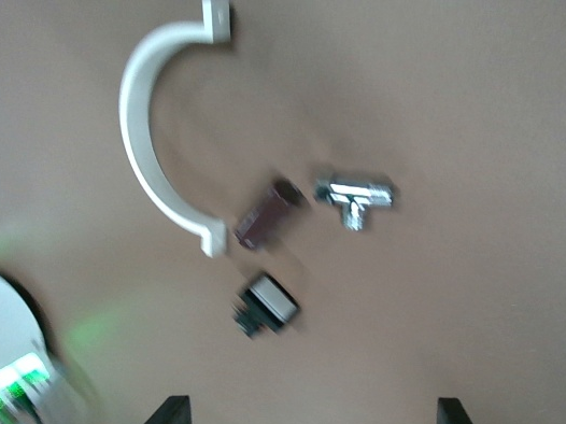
Question: how much further forward from the fingertips to the white curved clip
Report lengths in cm. Format: JSON
Answer: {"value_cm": 16.2}

Question: how much sideways and how much vertical for the gripper to target the white curved clip
Report lengths in cm. Format: JSON Use signs: + is right and down.
Answer: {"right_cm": -11.6, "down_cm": -21.6}

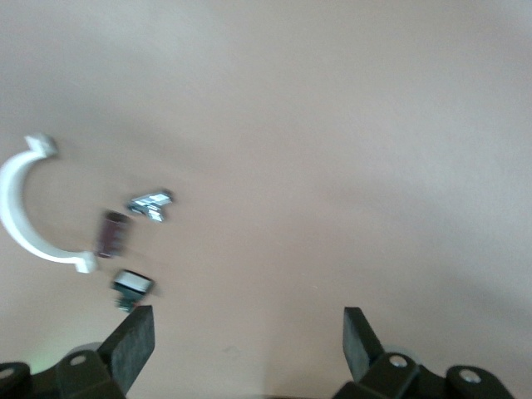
Question: how much further forward from the fingertips to the white curved clip
Report lengths in cm. Format: JSON
Answer: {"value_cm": 27.3}

Question: how much sideways and how much vertical for the gripper to target the white curved clip
Report lengths in cm. Format: JSON Count right and down as positive.
Answer: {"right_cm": -33.1, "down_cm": -8.5}

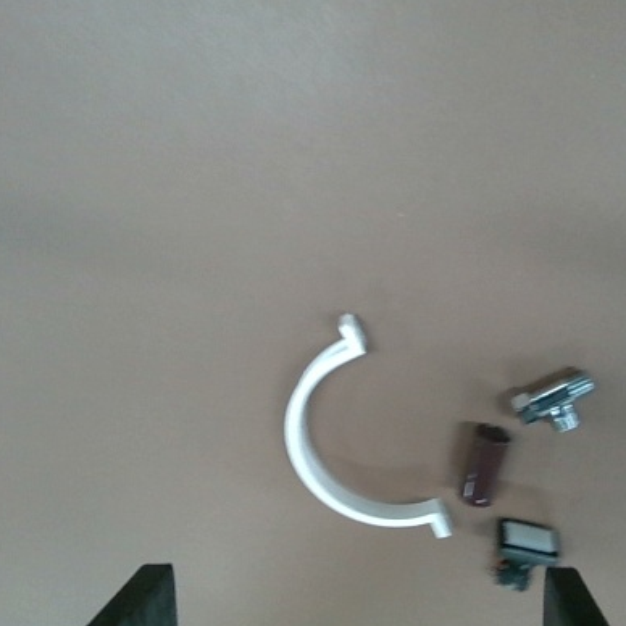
Question: how much further forward from the fingertips to the white curved clip
Report lengths in cm. Format: JSON
Answer: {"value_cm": 34.9}

